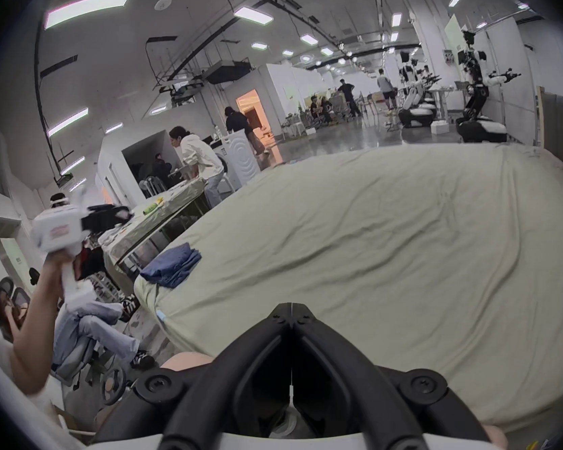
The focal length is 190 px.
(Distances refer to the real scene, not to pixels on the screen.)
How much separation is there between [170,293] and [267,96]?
7.787 meters

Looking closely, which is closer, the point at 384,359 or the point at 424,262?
the point at 384,359

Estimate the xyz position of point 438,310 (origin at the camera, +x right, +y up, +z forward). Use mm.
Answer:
(235, -130, 205)

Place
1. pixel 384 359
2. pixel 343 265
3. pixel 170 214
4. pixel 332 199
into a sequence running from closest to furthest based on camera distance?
pixel 384 359 → pixel 343 265 → pixel 332 199 → pixel 170 214

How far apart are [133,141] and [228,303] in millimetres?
7267

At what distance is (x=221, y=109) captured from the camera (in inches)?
270.56

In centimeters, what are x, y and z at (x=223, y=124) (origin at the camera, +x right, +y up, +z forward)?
(-243.7, 413.0, 702.5)

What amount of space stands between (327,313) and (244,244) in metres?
0.355

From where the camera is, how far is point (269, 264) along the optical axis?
45.9 cm

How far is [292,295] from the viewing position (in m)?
0.352

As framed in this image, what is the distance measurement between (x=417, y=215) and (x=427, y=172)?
0.290 metres

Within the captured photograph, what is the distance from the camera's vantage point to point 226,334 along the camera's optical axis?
0.324 m

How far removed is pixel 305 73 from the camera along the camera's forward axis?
6290 millimetres

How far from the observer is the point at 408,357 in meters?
0.177

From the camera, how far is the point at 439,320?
19.4 centimetres

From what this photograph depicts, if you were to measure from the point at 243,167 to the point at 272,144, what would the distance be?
4.644 metres

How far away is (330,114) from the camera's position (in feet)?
20.089

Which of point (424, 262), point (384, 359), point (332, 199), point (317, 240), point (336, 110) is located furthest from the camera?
point (336, 110)

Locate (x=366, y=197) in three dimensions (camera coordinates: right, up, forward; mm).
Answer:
(262, 87, 556)

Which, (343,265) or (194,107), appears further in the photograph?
(194,107)

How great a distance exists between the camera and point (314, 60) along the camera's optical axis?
5.805 meters

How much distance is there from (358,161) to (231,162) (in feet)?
7.286

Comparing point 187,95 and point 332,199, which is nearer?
point 332,199
